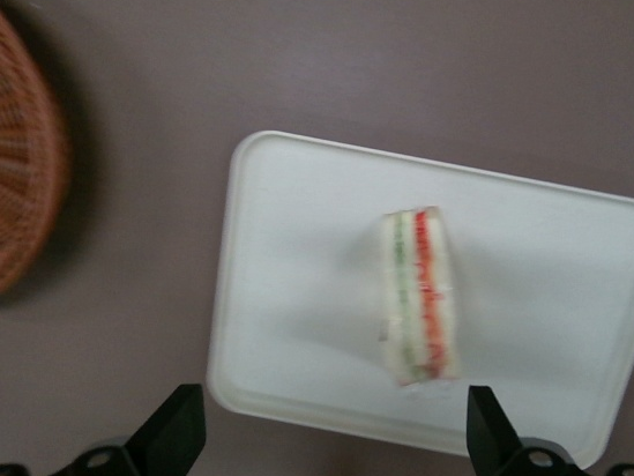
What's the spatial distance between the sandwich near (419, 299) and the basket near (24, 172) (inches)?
13.9 in
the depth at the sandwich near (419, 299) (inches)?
13.4 in
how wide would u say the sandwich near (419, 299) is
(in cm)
5.6 cm
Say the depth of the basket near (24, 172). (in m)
0.382 m
